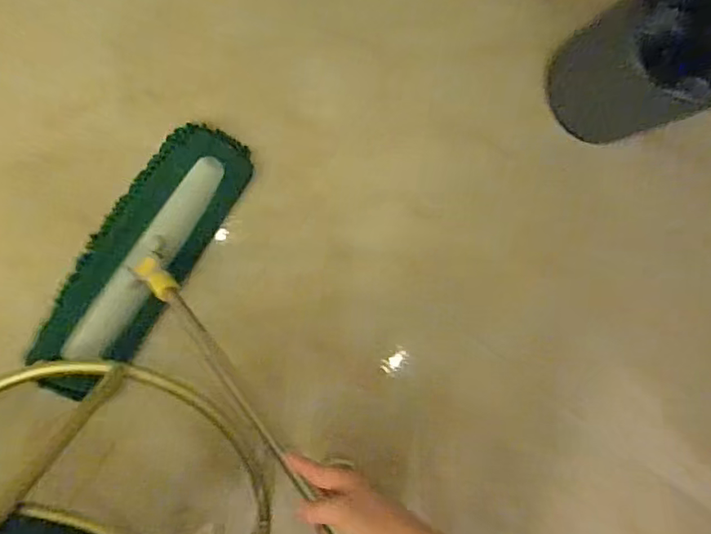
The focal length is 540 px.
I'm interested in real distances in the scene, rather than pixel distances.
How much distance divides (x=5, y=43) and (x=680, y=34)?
1.11 metres

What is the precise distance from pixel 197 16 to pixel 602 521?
120.6 centimetres

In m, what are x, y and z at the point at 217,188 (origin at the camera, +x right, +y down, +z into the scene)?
(-0.232, -0.134, 0.922)

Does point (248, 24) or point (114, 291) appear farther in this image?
point (248, 24)

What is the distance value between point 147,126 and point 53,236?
26.0cm

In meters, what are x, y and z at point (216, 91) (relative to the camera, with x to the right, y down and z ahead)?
(-0.259, -0.331, 1.024)

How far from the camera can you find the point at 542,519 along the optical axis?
3.431 feet

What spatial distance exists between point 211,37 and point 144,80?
14.7 centimetres

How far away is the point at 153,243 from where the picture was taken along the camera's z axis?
2.917ft

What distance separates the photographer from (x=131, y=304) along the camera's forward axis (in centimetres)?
88.9

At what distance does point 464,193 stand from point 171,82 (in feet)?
1.95

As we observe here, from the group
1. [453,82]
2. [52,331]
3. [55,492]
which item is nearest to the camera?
[55,492]

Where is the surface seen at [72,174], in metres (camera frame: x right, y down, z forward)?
(-0.501, -0.165, 0.971)

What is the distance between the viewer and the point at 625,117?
0.97m

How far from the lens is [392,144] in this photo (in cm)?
110.5

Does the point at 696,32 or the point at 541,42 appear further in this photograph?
the point at 541,42

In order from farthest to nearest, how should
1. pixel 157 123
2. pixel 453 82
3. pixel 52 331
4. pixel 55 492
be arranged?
pixel 453 82
pixel 157 123
pixel 52 331
pixel 55 492

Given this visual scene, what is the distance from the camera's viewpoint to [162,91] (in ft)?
3.18

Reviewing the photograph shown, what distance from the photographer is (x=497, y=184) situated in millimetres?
1088

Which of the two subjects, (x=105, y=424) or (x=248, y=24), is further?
(x=248, y=24)

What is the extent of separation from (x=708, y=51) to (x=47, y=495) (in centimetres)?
122.0

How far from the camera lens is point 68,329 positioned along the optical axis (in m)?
0.87

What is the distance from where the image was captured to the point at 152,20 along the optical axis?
3.061 ft
